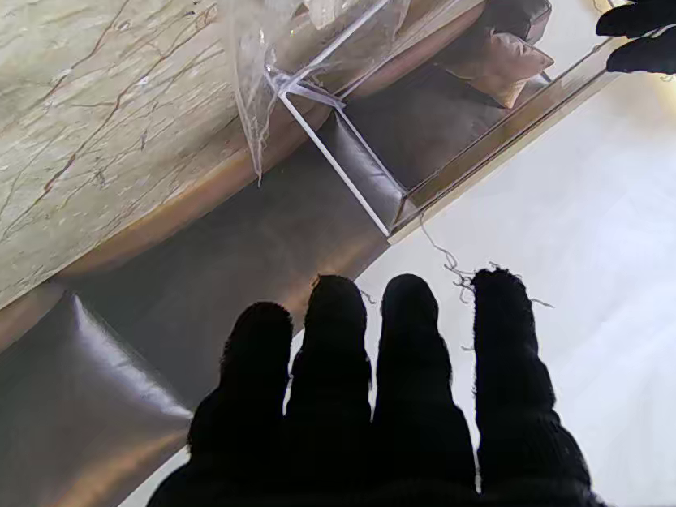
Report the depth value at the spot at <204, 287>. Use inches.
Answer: Roughly 21.6 inches.
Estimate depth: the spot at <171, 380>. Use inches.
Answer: Close to 20.1 inches.
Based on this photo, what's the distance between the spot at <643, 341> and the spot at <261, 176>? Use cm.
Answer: Estimated: 70.0 centimeters.
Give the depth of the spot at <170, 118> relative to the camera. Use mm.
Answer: It's about 351 millimeters away.
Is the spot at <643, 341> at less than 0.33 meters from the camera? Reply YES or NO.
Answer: NO.
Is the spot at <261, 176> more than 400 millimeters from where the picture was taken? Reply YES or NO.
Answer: YES.
